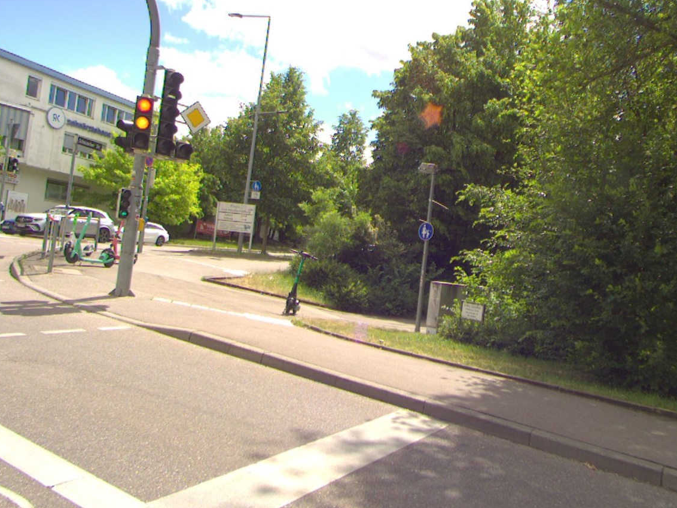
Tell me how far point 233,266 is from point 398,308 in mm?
5768

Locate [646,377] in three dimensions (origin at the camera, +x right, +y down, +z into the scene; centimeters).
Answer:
(401, 155, 751)

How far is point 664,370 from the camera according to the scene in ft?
23.8

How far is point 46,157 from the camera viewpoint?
140 feet

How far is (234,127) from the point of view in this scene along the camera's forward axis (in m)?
26.0

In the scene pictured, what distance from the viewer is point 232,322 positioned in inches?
350

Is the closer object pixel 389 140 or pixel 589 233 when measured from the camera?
pixel 589 233

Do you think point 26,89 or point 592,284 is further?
point 26,89

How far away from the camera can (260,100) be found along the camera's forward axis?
2566 cm

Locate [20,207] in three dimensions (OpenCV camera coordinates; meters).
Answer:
(-19.65, -2.83, 37.81)

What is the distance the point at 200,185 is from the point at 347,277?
36.6 meters

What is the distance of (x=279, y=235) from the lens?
250 ft

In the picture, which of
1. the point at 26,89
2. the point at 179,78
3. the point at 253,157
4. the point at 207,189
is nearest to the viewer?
the point at 179,78

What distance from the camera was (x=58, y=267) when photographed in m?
12.5

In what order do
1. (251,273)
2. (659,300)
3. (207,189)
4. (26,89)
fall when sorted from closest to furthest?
(659,300) < (251,273) < (26,89) < (207,189)

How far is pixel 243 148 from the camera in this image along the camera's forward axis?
90.7ft

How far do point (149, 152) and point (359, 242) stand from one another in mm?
10959

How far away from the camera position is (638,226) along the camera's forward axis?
7693mm

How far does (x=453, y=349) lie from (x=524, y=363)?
3.89ft

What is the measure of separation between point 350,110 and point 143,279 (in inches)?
988

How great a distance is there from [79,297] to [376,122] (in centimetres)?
1971

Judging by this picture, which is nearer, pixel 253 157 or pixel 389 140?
pixel 253 157

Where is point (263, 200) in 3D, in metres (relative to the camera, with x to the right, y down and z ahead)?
(-3.31, -2.30, 26.63)
